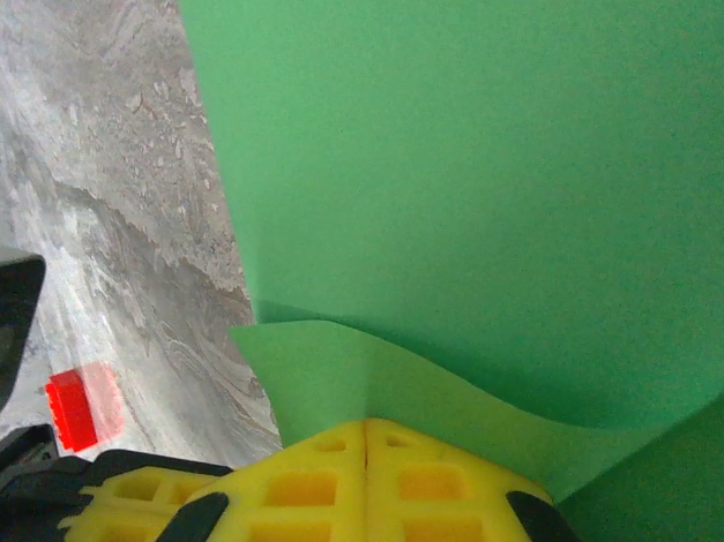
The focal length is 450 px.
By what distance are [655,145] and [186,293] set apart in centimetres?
14.3

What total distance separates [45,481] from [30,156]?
28.3 cm

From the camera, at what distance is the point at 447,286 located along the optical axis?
0.233ft

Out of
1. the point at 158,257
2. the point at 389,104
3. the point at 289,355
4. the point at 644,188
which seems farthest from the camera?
the point at 158,257

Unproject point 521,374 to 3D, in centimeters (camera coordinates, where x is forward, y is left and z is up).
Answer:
(6.5, -2.3, -1.5)

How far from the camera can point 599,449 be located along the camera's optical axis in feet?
0.199

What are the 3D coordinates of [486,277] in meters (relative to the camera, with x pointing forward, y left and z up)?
(0.065, -0.018, -0.001)

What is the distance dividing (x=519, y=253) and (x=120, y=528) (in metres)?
0.106

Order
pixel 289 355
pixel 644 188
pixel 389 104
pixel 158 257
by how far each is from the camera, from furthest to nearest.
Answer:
pixel 158 257 > pixel 289 355 > pixel 389 104 > pixel 644 188

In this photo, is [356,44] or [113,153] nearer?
[356,44]

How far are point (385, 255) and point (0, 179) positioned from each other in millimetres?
547

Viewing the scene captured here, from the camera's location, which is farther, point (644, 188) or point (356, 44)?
point (356, 44)

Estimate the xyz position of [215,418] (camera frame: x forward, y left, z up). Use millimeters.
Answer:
(162, 53, -53)

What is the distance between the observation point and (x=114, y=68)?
155 millimetres

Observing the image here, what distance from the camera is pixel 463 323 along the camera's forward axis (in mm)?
71

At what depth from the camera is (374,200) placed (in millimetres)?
78

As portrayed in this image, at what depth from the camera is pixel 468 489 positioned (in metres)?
0.065

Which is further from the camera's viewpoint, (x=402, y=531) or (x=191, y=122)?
(x=191, y=122)

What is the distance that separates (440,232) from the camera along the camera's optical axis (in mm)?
69

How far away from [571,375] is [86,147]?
0.723 ft

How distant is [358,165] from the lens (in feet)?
0.259

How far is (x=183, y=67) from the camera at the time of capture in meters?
0.119

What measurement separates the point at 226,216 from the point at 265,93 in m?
0.037
